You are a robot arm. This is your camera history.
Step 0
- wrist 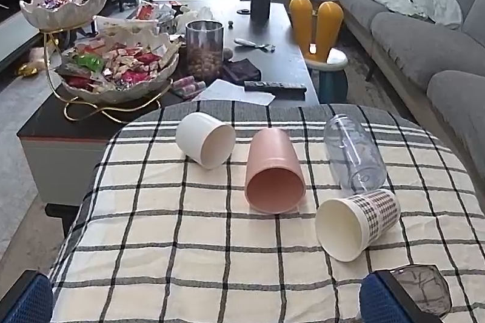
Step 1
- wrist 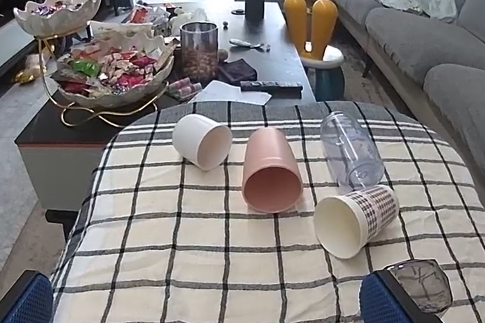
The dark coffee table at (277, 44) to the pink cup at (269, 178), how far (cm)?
88.4 cm
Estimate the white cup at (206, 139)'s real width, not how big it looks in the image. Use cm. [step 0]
8.9 cm
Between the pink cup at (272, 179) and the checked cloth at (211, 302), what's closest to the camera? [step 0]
The checked cloth
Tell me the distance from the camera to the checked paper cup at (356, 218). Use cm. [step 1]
36.9 cm
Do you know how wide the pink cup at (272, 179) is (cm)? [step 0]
6.7 cm
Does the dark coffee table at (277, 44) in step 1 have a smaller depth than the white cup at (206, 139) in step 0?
No
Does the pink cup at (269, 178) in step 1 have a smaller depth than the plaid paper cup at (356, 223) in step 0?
No
